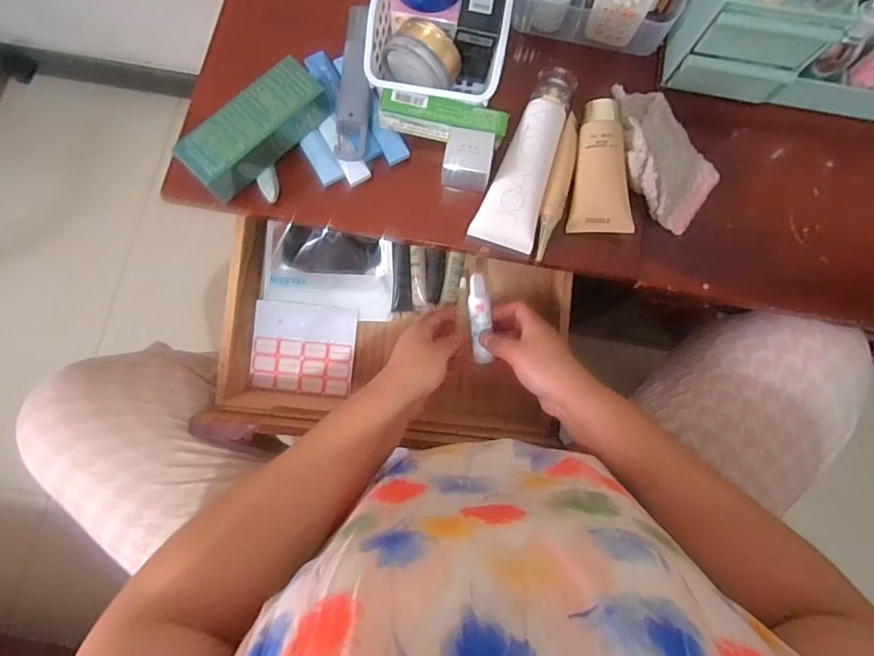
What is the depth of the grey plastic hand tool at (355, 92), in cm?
47.2
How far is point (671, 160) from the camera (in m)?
0.464
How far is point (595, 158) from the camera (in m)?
0.462
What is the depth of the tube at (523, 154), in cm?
47.9
